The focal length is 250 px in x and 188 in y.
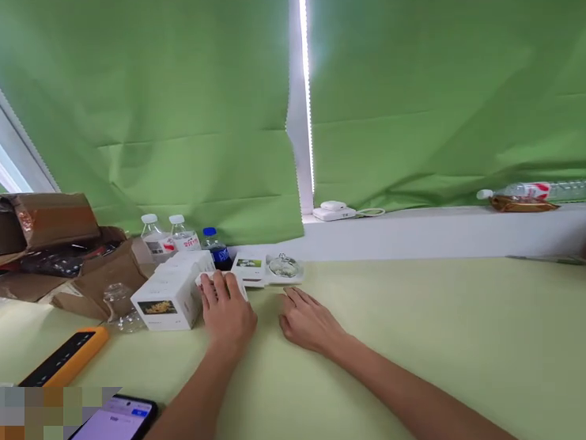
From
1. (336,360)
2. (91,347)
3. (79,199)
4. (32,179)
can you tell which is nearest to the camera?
(336,360)

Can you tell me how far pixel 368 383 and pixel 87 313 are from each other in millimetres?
544

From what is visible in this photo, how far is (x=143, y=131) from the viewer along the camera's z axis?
53.0 centimetres

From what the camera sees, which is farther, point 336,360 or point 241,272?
point 241,272

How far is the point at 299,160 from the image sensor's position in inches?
23.23

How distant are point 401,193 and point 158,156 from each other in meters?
0.600

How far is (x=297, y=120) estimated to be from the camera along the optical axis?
0.559 meters

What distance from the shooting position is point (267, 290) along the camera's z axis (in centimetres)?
52.8

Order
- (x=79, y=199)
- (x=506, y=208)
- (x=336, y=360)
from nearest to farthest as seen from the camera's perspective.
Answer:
1. (x=336, y=360)
2. (x=79, y=199)
3. (x=506, y=208)

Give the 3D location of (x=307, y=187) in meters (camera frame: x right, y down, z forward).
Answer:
(0.033, -0.106, 0.630)

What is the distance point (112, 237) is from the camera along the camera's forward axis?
50.1 centimetres

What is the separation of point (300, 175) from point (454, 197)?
396 mm

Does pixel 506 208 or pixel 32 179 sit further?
pixel 32 179

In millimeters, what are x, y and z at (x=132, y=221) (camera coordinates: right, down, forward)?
(-486, 6, 707)

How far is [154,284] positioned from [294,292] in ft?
0.846

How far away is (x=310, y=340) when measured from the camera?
0.356 metres

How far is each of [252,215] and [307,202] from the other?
0.497 ft

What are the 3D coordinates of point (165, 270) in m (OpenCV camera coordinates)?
(-0.258, 0.136, 0.473)

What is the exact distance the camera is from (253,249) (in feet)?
2.117

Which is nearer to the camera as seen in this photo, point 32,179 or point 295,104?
point 295,104

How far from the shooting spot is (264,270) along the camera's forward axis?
0.587 metres

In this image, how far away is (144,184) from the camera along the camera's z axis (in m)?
0.582

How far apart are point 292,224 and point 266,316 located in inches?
11.02
